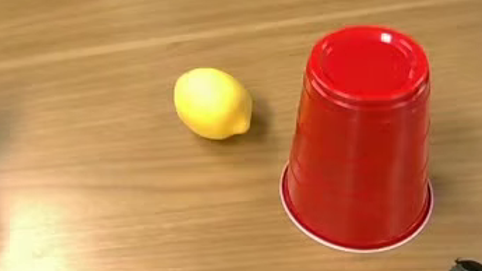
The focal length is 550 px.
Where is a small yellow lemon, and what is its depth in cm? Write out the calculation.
Pixel: (213, 105)
Edges: (173, 104), (253, 104)
Apparent span = 253 − 173 = 80 px
Actual span ≈ 5.9 cm
Depth = focal length × actual span / apparent span = 550 × 5.9 / 80 = 40.6 cm
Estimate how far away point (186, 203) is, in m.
0.379
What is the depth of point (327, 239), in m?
0.338
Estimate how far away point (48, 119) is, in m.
0.465
